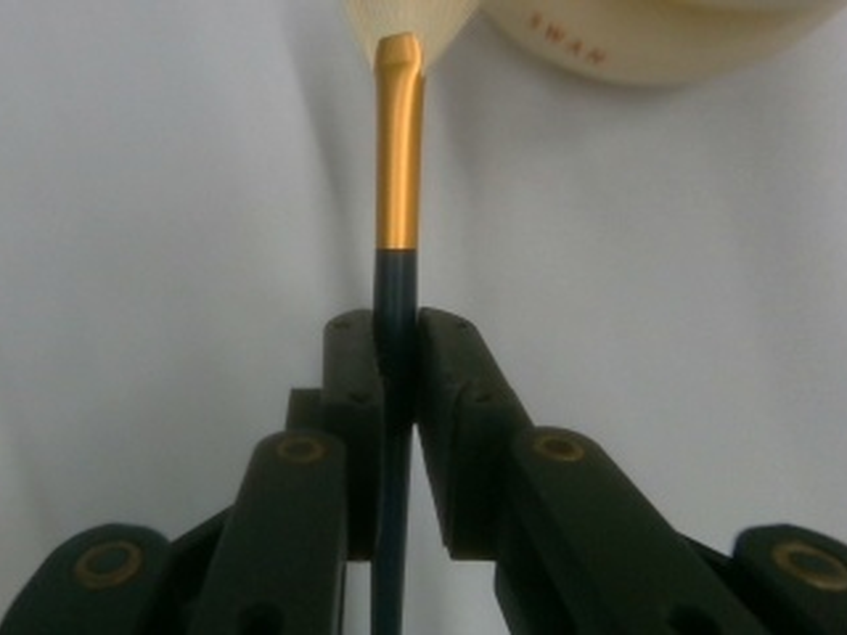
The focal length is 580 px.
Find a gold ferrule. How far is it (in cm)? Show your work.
Position in the image: (398, 67)
Opposite edges: (397, 35), (401, 247)
Size in pixels = sqrt((401 - 397)^2 + (247 - 35)^2) = 212 px
Physical size ≈ 3.0 cm
Distance from the camera = focal length * physical size / size in pixels = 580 * 3.0 / 212 = 8.2 cm
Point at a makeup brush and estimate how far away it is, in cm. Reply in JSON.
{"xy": [406, 30], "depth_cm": 7.9}
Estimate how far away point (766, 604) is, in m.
0.05
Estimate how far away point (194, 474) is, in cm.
13.3
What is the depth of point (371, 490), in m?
0.07
